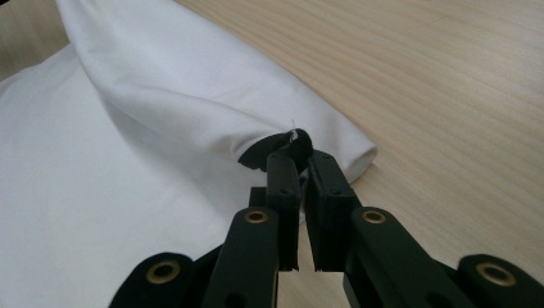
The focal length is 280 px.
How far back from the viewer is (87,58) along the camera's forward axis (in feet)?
0.637

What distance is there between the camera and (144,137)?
0.705 feet

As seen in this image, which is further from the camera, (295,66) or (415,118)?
(295,66)

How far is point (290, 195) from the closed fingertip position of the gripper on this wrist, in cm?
3.5

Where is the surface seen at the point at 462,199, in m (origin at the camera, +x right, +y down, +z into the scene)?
(0.104, 0.025, 0.151)

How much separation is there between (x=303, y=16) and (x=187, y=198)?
0.193m

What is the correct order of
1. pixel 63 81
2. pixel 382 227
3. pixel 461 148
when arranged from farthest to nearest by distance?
pixel 63 81 → pixel 461 148 → pixel 382 227

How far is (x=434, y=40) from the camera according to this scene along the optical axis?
213 mm

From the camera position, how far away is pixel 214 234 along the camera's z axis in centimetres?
16.6

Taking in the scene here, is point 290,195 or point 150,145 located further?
point 150,145

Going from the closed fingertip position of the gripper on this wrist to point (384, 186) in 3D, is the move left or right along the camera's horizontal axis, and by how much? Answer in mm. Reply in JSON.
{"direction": "right", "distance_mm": 57}

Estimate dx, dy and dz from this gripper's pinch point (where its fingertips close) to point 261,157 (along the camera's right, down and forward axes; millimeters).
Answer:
(-13, -5, 9)

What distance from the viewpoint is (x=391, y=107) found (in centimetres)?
18.9

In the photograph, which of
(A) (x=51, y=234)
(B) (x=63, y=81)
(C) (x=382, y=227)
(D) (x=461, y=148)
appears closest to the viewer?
(C) (x=382, y=227)

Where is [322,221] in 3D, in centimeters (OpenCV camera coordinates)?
(1.4, 1.9, 7.7)

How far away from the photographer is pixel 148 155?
20.5 centimetres

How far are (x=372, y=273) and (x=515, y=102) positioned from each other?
18.5 cm

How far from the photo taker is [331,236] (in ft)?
0.255

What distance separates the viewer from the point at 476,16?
0.217 m

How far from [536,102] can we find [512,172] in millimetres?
56

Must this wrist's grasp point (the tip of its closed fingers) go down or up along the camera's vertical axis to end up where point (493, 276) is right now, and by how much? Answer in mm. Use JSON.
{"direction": "down", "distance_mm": 18}

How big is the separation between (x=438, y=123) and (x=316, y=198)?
0.135 metres

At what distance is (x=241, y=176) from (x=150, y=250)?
0.232ft

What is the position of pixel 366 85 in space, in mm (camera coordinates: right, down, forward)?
(69, -50, 203)

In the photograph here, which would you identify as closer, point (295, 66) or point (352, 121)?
point (352, 121)

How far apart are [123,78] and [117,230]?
98 millimetres

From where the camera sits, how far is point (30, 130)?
0.816 ft
